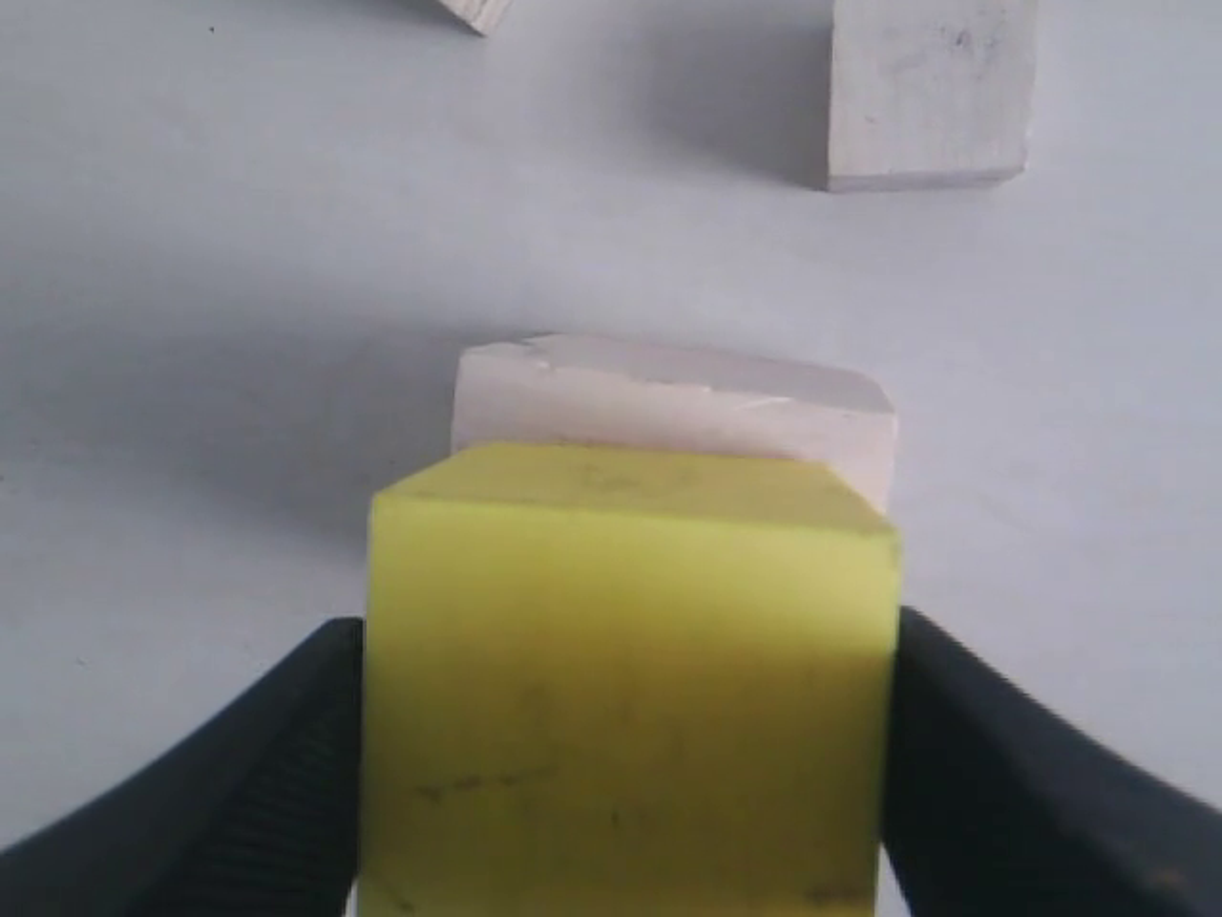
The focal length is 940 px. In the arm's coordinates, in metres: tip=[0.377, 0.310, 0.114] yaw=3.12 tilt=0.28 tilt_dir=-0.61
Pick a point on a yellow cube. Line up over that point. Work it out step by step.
Yellow cube: at (631, 669)
Spot straight below the gripper: (620, 686)
Error right in the image ~ 0.005 m
Error up in the image ~ 0.010 m
Image right, in the arm's axes = (cos(yaw), sin(yaw)) = (cos(3.12), sin(3.12)) = (-1.000, 0.022)
Image up, in the arm's axes = (-sin(yaw), cos(yaw)) = (-0.022, -1.000)
Move = error right * image right + error up * image up = 0.005 * (-1.000, 0.022) + 0.010 * (-0.022, -1.000) = (-0.005, -0.010) m
Target = tip + move = (0.377, 0.310) + (-0.005, -0.010) = (0.372, 0.300) m
Length of the move = sqrt((-0.005)**2 + (-0.010)**2) = 0.011 m
Lined up before moving (within 0.02 m)? 0.011 < 0.02, so yes
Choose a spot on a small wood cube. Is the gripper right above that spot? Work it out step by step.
Small wood cube: at (934, 85)
Spot straight below the gripper: (620, 686)
Error right in the image ~ 0.041 m
Error up in the image ~ 0.087 m
Image right, in the arm's axes = (cos(yaw), sin(yaw)) = (cos(3.12), sin(3.12)) = (-1.000, 0.022)
Image up, in the arm's axes = (-sin(yaw), cos(yaw)) = (-0.022, -1.000)
Move = error right * image right + error up * image up = 0.041 * (-1.000, 0.022) + 0.087 * (-0.022, -1.000) = (-0.043, -0.086) m
Target = tip + move = (0.377, 0.310) + (-0.043, -0.086) = (0.334, 0.224) m
Length of the move = sqrt((-0.043)**2 + (-0.086)**2) = 0.096 m
Lined up (within 0.02 m)? 0.096 >= 0.02, so no
